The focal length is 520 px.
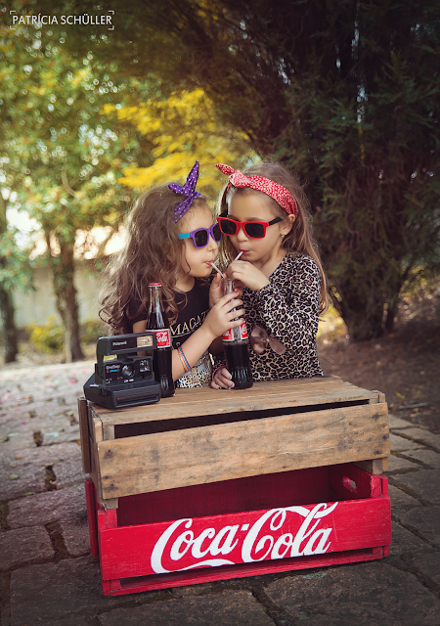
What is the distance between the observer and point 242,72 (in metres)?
5.11

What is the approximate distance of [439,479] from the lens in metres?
2.68

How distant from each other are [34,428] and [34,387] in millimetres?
1969

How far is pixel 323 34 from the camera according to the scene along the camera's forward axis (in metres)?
4.52

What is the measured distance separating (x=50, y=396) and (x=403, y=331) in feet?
13.3

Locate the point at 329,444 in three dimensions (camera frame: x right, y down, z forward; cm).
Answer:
(39, 47, 187)

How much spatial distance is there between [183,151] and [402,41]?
3141 mm

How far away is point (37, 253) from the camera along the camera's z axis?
10289 millimetres

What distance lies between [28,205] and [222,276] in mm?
7662

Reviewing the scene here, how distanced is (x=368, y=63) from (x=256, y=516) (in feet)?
14.5

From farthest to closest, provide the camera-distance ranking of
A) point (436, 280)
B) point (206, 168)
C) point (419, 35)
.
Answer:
point (206, 168) → point (436, 280) → point (419, 35)

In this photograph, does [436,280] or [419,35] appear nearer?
[419,35]

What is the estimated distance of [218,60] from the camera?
5.01m

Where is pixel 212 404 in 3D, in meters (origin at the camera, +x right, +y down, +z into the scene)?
(-0.03, 0.32, 1.86)

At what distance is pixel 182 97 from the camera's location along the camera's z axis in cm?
590

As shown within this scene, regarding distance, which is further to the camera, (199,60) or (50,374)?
(50,374)

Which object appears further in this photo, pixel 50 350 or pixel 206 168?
pixel 50 350

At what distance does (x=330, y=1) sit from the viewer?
4.30 meters

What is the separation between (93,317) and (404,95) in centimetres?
995

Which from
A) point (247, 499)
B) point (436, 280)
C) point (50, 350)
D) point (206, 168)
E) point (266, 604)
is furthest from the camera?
point (50, 350)

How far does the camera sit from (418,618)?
5.24 feet

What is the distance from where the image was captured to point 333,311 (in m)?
6.80

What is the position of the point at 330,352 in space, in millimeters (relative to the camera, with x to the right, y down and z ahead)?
(1312, 468, 6188)
